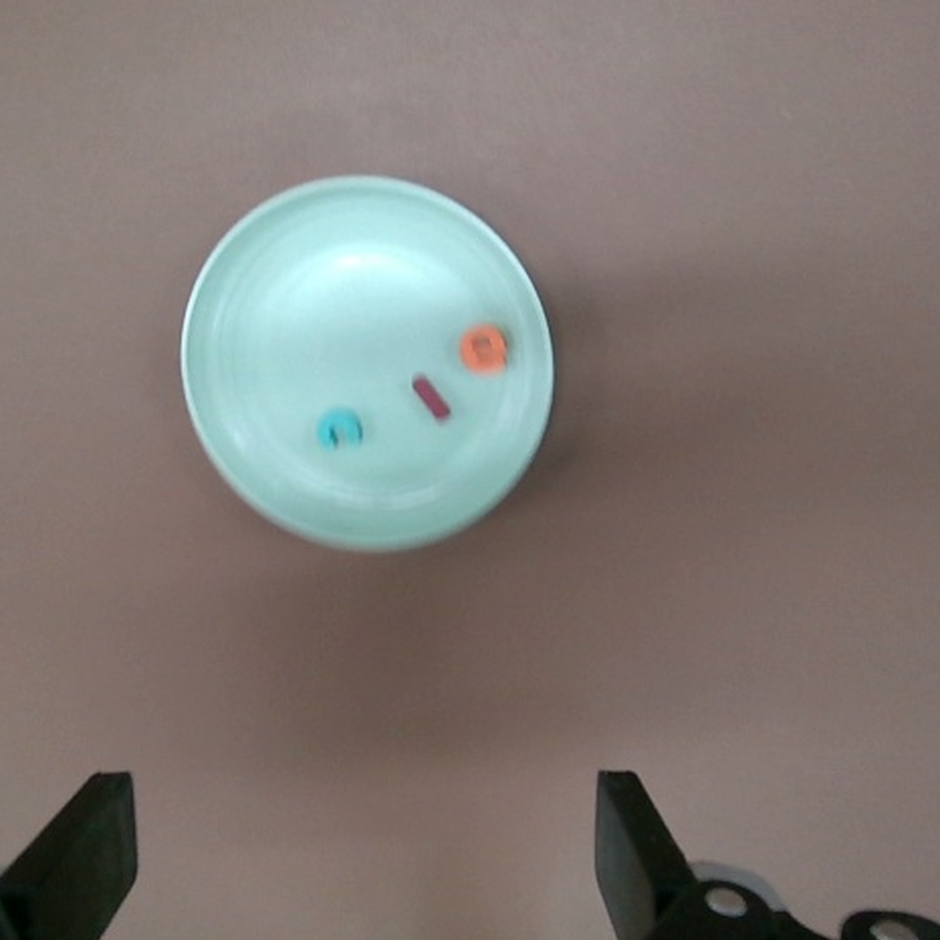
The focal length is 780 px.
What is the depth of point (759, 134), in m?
0.38
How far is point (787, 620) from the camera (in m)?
0.47
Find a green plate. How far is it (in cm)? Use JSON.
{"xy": [337, 301], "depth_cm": 41.6}
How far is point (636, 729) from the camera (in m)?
0.51
